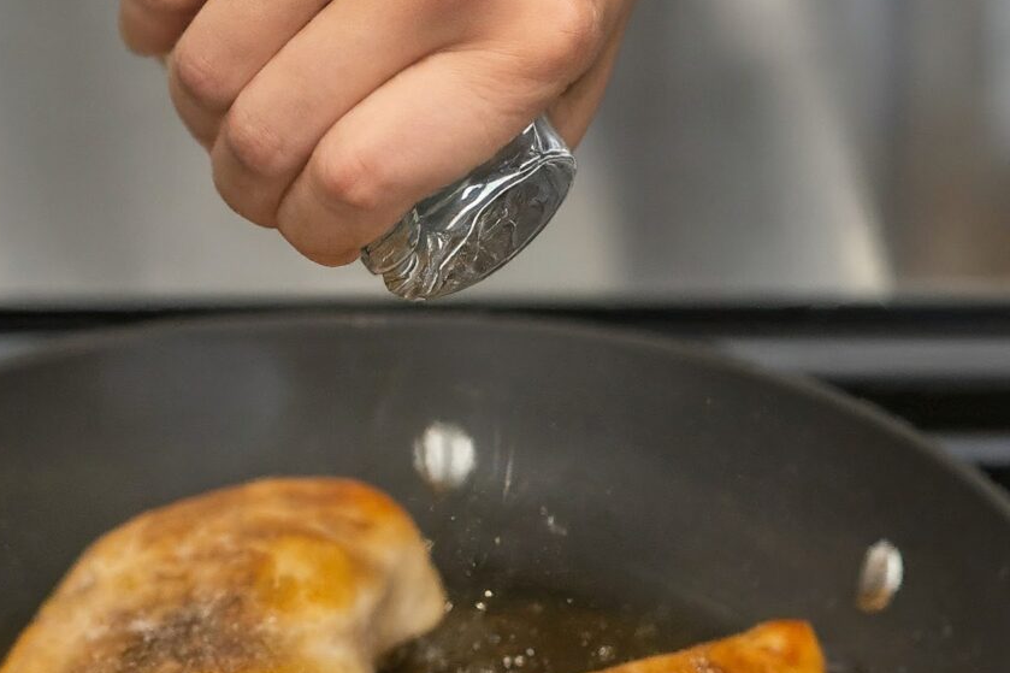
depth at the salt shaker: 51.9 cm.
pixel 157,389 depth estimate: 71.6 cm.
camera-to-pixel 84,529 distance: 69.8 cm.
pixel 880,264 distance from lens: 73.3 cm.
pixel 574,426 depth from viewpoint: 71.5 cm.
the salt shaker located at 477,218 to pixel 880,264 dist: 24.8 cm.
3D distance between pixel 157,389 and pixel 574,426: 11.8 cm.
